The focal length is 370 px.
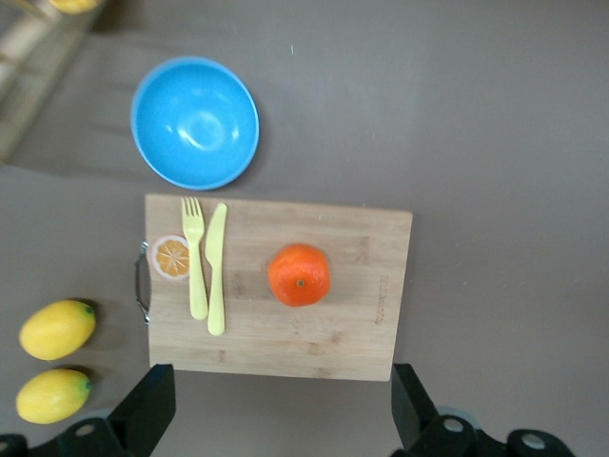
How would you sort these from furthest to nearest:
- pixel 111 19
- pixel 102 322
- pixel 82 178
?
pixel 102 322, pixel 82 178, pixel 111 19

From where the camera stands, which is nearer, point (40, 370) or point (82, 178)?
point (82, 178)

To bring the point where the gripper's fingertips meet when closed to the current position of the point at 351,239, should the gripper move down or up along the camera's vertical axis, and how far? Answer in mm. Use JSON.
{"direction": "up", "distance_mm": 54}

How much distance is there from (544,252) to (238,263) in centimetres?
40.4

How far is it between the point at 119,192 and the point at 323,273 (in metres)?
0.272

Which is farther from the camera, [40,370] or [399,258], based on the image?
[40,370]

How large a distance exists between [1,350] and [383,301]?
1.709 ft

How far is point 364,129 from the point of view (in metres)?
0.448

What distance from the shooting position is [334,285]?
18.69 inches

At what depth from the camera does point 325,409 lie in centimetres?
52.9

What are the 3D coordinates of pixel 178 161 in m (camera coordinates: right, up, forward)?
(-0.148, 0.082, 0.421)

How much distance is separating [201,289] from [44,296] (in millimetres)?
215

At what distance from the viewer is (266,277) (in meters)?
0.470

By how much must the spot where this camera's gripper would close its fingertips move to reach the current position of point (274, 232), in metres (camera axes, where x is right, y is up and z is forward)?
(-0.031, 0.062, 0.294)

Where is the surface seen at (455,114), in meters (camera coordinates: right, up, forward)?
(0.180, 0.143, 0.446)

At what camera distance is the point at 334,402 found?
527mm

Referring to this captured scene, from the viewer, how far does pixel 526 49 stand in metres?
0.432

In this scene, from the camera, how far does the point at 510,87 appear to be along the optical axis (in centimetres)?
44.1

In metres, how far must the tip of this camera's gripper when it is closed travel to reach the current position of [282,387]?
0.389

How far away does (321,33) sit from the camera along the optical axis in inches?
16.68

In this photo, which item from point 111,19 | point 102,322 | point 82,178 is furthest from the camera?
point 102,322

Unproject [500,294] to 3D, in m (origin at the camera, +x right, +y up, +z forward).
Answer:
(0.261, -0.084, 0.498)

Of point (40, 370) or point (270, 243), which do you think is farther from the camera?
point (40, 370)

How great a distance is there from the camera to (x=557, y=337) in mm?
514

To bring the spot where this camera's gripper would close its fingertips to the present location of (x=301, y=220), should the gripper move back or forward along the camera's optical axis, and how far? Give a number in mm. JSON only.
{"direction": "forward", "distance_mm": 292}

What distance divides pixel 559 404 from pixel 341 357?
0.338 m

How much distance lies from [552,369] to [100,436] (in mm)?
605
